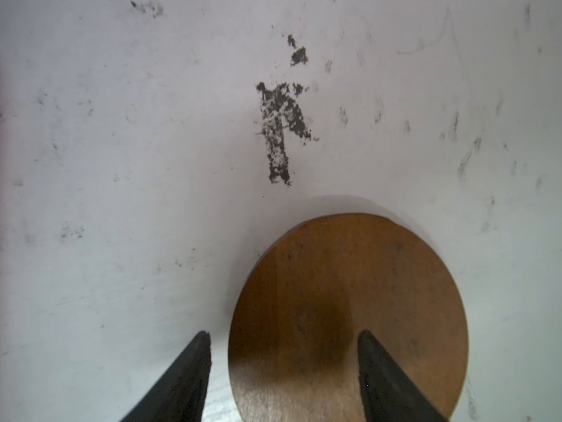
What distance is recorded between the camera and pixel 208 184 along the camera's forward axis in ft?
0.368

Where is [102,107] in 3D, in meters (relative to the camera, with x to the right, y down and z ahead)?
(-0.082, -0.044, 0.109)

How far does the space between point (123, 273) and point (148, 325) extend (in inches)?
0.98

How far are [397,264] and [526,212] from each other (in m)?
0.082

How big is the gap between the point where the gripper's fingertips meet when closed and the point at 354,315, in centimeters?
3.5

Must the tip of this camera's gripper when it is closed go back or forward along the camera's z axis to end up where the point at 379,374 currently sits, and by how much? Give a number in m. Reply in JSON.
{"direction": "back", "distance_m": 0.021}

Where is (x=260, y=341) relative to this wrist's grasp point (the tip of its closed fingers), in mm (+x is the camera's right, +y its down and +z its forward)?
(-9, 3, 7)

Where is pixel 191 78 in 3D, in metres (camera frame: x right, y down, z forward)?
(-0.042, -0.059, 0.112)

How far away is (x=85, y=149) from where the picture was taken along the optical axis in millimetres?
109

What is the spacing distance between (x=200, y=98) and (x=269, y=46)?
1.64 inches

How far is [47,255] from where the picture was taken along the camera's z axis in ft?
0.349

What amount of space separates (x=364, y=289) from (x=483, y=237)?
72mm

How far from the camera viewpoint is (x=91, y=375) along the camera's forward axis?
0.348 ft

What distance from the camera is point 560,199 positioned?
12.5cm

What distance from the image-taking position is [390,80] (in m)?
0.119

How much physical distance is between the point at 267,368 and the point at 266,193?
0.235 ft

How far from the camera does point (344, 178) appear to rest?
0.117m

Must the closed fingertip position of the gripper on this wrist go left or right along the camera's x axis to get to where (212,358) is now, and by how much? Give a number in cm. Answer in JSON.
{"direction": "left", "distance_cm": 3.2}

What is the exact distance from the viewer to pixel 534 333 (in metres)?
0.122

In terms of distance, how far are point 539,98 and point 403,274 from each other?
0.120m

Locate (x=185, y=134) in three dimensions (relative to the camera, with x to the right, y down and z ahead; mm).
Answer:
(-45, -34, 112)

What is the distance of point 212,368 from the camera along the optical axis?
11.1cm
